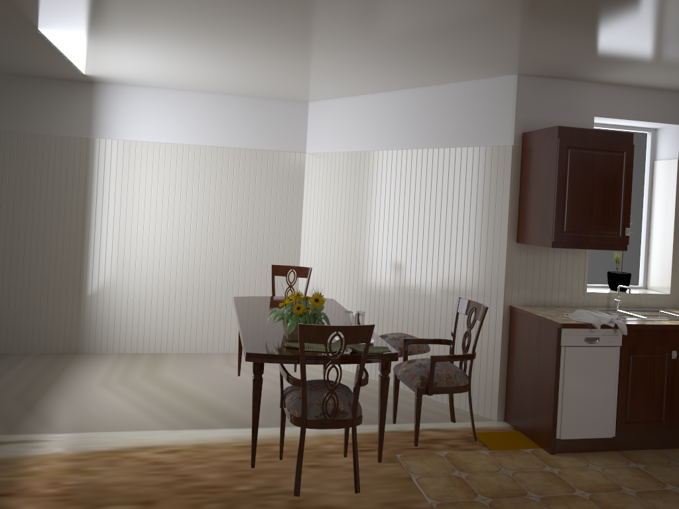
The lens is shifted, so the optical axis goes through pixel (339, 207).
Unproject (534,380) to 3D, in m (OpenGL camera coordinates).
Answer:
(1.26, -1.12, -3.80)

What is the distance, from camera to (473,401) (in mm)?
4276

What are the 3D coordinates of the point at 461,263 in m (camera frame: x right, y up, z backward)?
(0.91, -0.42, -4.39)

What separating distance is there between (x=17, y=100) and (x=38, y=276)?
1.56 metres

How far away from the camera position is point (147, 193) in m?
5.39

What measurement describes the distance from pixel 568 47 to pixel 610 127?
1.43m

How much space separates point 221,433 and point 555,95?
3.23 metres

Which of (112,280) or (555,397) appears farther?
(112,280)

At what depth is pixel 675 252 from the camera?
443 cm

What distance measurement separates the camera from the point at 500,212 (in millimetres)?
4172

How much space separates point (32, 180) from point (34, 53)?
135cm

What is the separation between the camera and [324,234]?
17.9 feet

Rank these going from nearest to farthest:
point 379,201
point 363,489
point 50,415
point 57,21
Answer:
point 363,489
point 57,21
point 50,415
point 379,201

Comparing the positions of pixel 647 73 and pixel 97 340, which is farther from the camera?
pixel 97 340

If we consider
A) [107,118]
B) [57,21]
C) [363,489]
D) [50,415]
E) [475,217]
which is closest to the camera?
[363,489]

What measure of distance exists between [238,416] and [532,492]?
191cm

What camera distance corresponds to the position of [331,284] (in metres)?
5.37

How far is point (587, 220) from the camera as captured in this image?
375 cm

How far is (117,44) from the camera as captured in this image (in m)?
3.89

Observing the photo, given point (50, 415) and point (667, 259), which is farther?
point (667, 259)

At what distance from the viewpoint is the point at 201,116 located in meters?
5.50

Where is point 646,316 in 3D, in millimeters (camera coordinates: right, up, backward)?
(2064, -733, -3945)

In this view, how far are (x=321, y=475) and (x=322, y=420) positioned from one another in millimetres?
783
